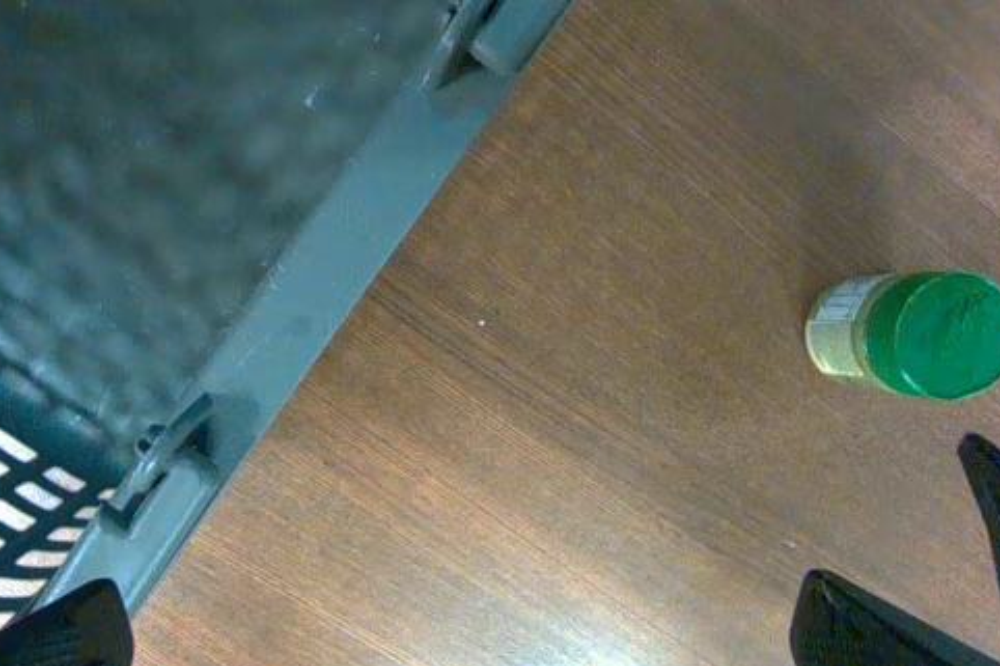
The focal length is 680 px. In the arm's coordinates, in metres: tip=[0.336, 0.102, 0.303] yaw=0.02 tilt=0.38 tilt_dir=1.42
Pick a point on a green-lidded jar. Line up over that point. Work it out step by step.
Green-lidded jar: at (913, 333)
Where the gripper would land: (429, 389)
Gap right in the image ~ 0.243 m
Gap up in the image ~ 0.037 m
Image right, in the arm's axes = (cos(yaw), sin(yaw)) = (cos(0.02), sin(0.02)) = (1.000, 0.020)
Image up, in the arm's axes = (-sin(yaw), cos(yaw)) = (-0.020, 1.000)
Move = gap right * image right + gap up * image up = 0.243 * (1.000, 0.020) + 0.037 * (-0.020, 1.000) = (0.242, 0.042) m
Target = tip + move = (0.336, 0.102) + (0.242, 0.042) = (0.578, 0.144) m
Length of the move = sqrt(0.242**2 + 0.042**2) = 0.246 m
Lined up before the move (within 0.02 m)? 0.246 >= 0.02, so no
